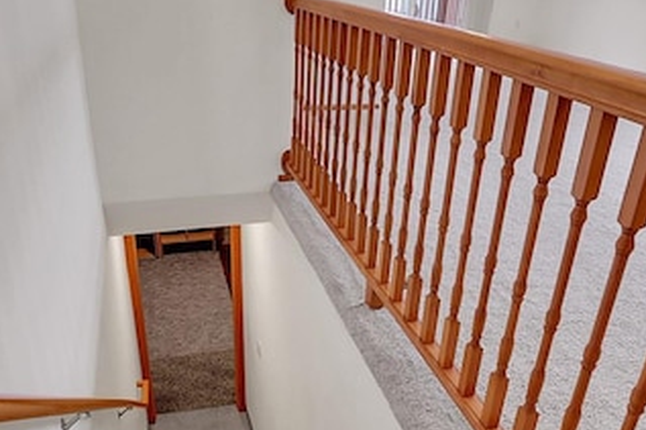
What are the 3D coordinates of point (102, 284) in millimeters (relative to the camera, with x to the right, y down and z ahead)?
(-1125, 358, 3016)

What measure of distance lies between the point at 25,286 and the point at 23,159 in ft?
1.12

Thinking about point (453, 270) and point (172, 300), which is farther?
point (172, 300)

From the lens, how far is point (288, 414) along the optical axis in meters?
3.56

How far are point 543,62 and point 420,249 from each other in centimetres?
71

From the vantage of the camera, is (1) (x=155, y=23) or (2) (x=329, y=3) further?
(1) (x=155, y=23)

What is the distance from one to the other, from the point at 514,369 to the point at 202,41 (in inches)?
85.1

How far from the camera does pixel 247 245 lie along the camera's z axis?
4.71 m

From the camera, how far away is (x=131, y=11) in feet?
9.49

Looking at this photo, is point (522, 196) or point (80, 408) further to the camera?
point (522, 196)

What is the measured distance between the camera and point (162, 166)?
3.25m

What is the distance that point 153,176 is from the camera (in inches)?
128

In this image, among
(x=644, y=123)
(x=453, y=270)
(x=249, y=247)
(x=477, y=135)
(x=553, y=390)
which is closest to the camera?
(x=644, y=123)

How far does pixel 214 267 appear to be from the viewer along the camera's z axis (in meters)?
7.25

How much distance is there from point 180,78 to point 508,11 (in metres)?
4.51

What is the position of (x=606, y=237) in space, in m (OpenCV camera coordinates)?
(1.18, 0.11, 2.62)

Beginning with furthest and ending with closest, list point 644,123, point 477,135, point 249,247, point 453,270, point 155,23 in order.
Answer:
point 249,247, point 155,23, point 453,270, point 477,135, point 644,123

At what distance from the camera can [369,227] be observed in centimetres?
215

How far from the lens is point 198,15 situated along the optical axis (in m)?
2.99

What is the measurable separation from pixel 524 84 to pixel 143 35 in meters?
2.25

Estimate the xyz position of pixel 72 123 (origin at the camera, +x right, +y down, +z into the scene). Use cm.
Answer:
(-101, -36, 244)

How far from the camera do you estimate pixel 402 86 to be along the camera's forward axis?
68.7 inches

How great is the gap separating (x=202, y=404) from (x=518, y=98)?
16.3ft
